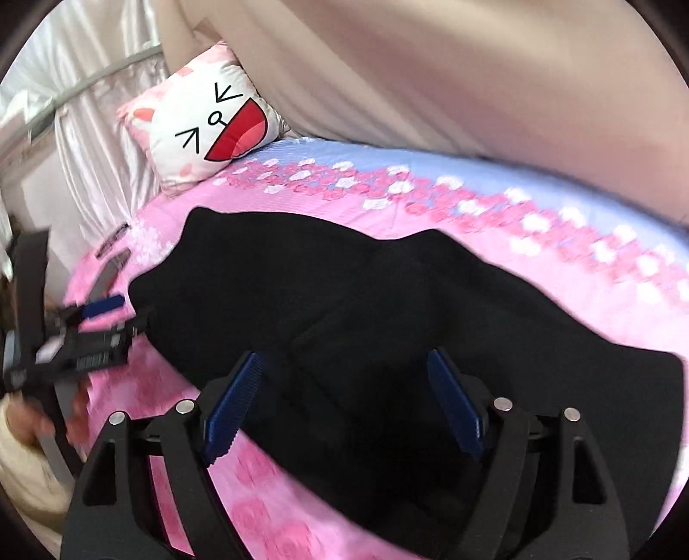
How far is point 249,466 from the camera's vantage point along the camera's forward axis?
0.148 meters

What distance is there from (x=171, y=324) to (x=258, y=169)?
40.9cm

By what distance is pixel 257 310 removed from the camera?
23.3 centimetres

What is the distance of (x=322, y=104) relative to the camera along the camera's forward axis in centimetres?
45.7

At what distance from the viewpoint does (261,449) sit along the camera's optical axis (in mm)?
157

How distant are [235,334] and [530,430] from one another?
22.3 cm

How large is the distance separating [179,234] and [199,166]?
0.291m

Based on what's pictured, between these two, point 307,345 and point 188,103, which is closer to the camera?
point 307,345

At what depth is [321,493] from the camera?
5.14 inches

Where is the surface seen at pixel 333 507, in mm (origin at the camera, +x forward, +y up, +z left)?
(125, -141, 7)

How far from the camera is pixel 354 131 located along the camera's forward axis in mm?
481

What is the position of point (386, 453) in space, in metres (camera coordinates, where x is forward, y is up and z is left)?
(0.142, -0.107, -0.026)

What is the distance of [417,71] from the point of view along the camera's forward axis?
0.267 meters

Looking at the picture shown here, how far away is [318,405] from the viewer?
17.3 centimetres

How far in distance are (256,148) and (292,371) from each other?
628mm

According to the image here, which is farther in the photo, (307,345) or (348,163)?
(348,163)

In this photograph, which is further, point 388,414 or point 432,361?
point 388,414
